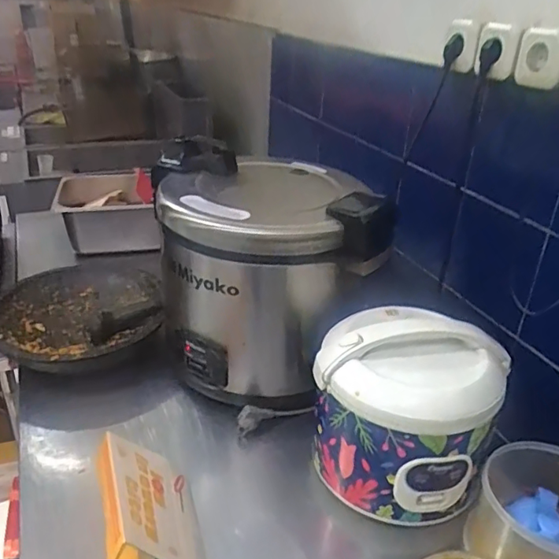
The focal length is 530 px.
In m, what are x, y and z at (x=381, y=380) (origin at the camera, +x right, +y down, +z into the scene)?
(0.138, 0.137, 0.724)

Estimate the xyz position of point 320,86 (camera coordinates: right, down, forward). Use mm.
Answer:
(118, -561, 1558)

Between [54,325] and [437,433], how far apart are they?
32.00 inches

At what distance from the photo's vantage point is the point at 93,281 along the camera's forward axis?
3.948 ft

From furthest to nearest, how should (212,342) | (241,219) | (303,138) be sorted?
(303,138), (212,342), (241,219)

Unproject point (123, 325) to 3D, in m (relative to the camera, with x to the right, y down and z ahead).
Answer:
(-0.322, 0.095, 1.101)

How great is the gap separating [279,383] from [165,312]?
0.298 meters

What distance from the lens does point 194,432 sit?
3.154ft

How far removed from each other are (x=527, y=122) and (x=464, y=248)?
27.7 centimetres

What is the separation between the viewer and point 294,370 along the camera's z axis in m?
0.927

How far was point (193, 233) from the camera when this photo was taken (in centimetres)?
87.1

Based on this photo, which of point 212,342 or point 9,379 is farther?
point 9,379

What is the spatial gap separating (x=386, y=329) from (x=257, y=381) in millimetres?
294

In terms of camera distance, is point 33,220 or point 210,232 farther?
point 33,220

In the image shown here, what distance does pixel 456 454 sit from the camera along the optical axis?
0.681 metres

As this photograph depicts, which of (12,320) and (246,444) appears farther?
(12,320)

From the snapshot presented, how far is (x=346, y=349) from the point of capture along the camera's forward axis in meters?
0.724

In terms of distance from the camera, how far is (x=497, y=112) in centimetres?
91.6

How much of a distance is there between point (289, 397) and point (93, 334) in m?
0.441

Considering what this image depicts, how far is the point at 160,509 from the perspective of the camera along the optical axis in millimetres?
694

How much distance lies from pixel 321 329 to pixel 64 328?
55.8 cm

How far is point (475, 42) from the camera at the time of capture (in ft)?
2.978

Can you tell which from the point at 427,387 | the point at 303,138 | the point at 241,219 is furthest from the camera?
the point at 303,138
